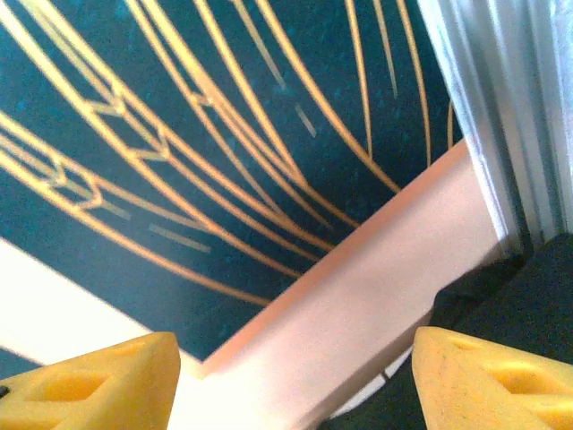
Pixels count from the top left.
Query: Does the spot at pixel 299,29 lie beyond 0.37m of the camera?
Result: No
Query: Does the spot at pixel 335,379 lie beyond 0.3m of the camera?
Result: No
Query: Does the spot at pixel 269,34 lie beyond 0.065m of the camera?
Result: Yes
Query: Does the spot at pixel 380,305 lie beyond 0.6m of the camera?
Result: No
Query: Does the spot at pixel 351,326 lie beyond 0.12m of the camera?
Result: Yes
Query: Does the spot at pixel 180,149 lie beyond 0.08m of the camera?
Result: Yes
